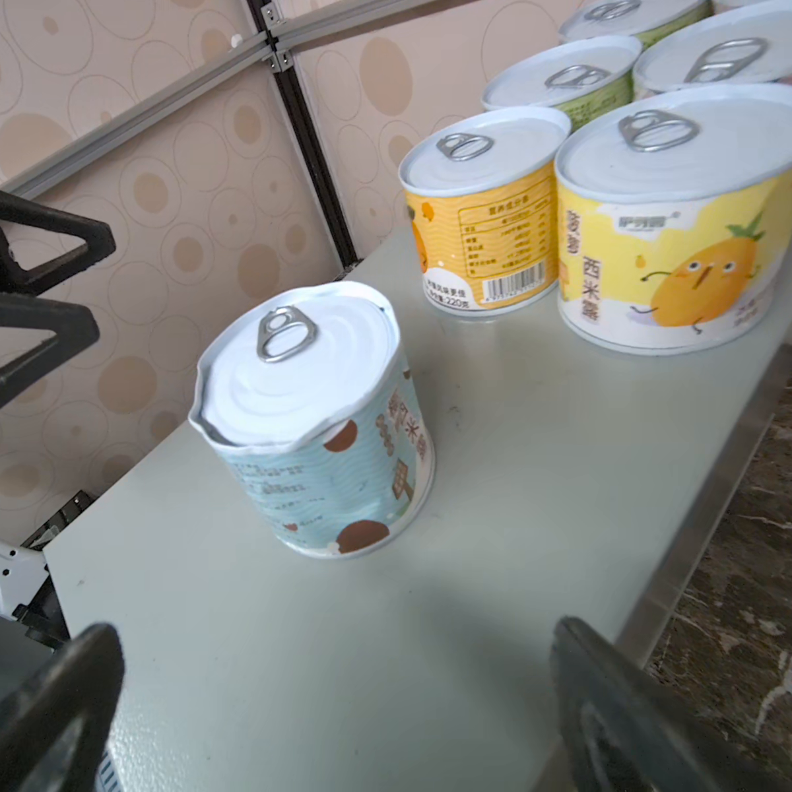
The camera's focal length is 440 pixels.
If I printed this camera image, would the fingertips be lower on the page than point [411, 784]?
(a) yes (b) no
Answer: b
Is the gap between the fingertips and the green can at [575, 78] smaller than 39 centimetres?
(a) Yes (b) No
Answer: a
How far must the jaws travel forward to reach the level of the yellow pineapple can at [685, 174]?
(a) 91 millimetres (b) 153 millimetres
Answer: a
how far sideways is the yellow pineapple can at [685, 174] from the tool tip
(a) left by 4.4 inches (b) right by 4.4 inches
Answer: b
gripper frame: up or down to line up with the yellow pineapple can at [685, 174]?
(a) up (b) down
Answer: a
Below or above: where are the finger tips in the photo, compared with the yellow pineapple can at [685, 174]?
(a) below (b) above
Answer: a
